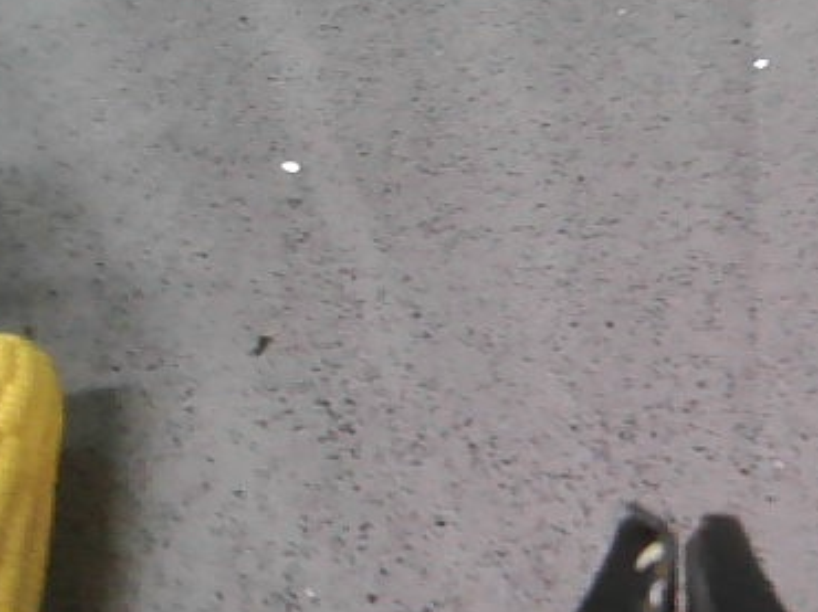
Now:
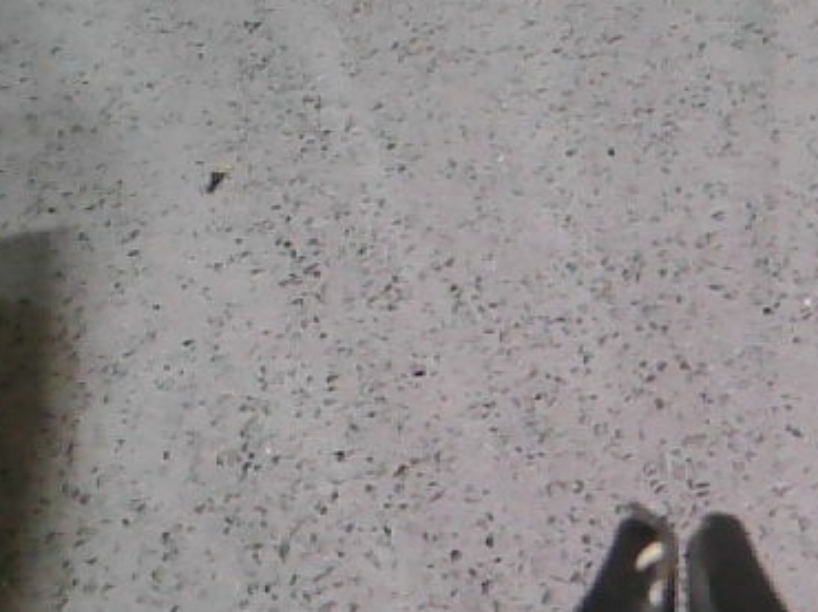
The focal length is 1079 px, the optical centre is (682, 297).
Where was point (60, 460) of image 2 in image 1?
[127, 598]
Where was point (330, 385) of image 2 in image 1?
[363, 533]
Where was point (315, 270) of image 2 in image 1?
[350, 428]
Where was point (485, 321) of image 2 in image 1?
[499, 476]
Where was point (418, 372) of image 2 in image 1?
[441, 522]
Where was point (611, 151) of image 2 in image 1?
[609, 323]
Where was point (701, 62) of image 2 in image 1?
[688, 245]
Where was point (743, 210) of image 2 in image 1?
[724, 380]
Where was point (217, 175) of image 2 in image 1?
[264, 339]
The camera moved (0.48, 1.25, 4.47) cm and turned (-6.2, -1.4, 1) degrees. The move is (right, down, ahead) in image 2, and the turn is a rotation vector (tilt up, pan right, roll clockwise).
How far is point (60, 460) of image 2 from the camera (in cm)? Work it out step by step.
Match in image 1: (127, 598)
Lens distortion: small
Corrected for the turn = (127, 598) rotated by (6.2, 1.4, -1) degrees = (177, 482)
Shift in x = 177 - 60 = 117 px
Pixels from centre = 177 - 682 = -505 px
Depth = (focal length × move right - pixels from centre × move ahead) / shift = (1079 × 0.48 - (-505) × 4.47) / 117 = (517.92 - (-2257.35)) / 117 = 2775.27 / 117 = 23.7 cm
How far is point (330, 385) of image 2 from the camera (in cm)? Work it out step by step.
Match in image 1: (363, 533)
Lens distortion: small
Corrected for the turn = (363, 533) rotated by (6.2, 1.4, -1) degrees = (400, 417)
Shift in x = 400 - 330 = 70 px
Pixels from centre = 400 - 682 = -282 px
Depth = (focal length × move right - pixels from centre × move ahead) / shift = (1079 × 0.48 - (-282) × 4.47) / 70 = (517.92 - (-1260.54)) / 70 = 1778.46 / 70 = 25.4 cm
